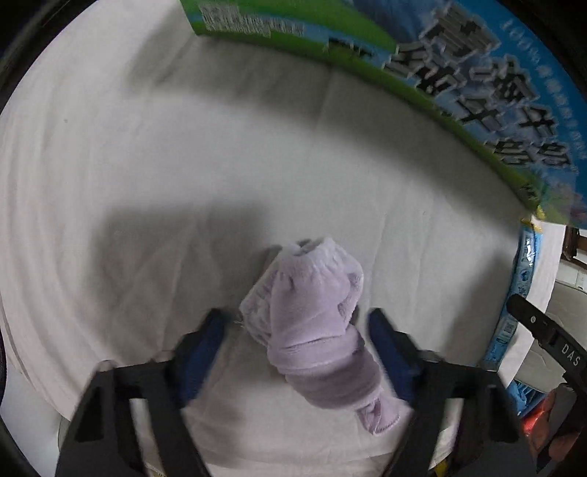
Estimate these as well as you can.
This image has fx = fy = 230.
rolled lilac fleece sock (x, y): 316,330
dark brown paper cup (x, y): not in frame
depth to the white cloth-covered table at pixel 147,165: 11.1 cm
